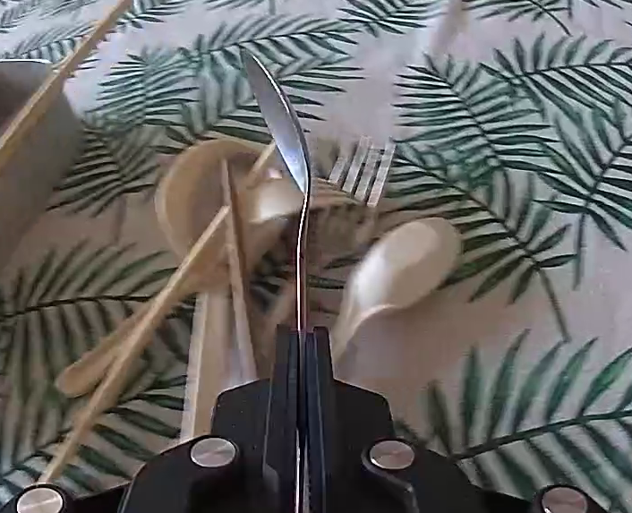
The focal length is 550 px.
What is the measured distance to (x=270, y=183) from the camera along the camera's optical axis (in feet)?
0.738

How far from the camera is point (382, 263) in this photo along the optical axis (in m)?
0.203

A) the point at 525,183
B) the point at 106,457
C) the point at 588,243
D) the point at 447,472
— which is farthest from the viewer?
the point at 525,183

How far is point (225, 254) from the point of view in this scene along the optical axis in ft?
0.715

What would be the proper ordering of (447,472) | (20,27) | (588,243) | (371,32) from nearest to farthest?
(447,472) → (588,243) → (371,32) → (20,27)

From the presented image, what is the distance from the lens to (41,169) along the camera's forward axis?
27.5 cm

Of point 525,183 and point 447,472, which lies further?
point 525,183

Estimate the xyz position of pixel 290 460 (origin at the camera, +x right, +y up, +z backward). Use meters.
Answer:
(-0.004, -0.032, -0.082)

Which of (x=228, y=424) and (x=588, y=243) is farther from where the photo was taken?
(x=588, y=243)

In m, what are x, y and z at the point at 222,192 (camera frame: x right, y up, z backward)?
(-0.040, 0.027, -0.231)

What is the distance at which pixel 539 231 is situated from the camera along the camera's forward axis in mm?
220

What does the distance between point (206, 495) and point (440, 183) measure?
19.6cm

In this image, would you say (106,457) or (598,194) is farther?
(598,194)

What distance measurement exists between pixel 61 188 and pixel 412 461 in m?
0.272

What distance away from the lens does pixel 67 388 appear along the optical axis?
0.690 feet

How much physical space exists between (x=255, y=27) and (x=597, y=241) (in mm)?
267

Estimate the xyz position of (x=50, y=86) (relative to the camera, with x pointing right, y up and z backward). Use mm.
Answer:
(-147, 92, -269)

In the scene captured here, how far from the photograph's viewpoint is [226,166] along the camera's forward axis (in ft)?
0.769

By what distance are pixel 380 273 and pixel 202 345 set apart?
0.068m

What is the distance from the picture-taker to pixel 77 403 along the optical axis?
0.205m

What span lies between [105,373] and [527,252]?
17.9 centimetres

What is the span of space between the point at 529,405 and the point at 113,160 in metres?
0.247

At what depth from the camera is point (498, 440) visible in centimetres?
17.2
